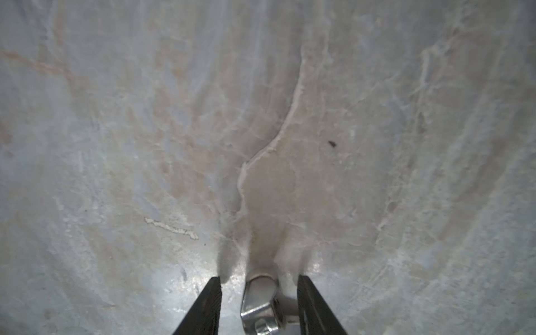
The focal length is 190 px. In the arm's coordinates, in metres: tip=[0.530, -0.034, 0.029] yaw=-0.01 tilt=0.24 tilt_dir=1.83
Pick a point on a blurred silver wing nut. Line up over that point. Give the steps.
Blurred silver wing nut: at (260, 304)
Where the gripper would land: (256, 285)
Gap right in the picture ≈ 0.002 m
Gap up in the picture ≈ -0.008 m
Picture right, in the arm's axes = (cos(yaw), sin(yaw)) = (cos(-0.01), sin(-0.01)) = (1.000, -0.010)
Picture up, in the arm's axes = (-sin(yaw), cos(yaw)) = (0.010, 1.000)
Move = gap right * picture right + gap up * picture up = 0.002 * (1.000, -0.010) + (-0.008) * (0.010, 1.000) = (0.002, -0.008) m
Goal = tip + move = (0.530, -0.034) + (0.002, -0.008) = (0.532, -0.042) m
Distance to move = sqrt(0.002^2 + (-0.008)^2) = 0.008 m
Lined up to begin with (within 0.02 m)? 0.008 < 0.02, so yes
